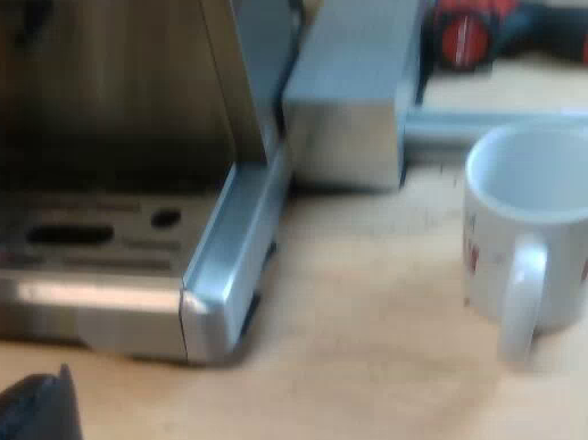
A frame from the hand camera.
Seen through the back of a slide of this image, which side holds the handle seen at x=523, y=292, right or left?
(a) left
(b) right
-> a
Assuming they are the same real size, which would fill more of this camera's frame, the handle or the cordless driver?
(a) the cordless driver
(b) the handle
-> b
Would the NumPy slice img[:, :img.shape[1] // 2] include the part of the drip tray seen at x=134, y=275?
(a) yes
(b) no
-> a
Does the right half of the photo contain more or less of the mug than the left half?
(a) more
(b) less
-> a
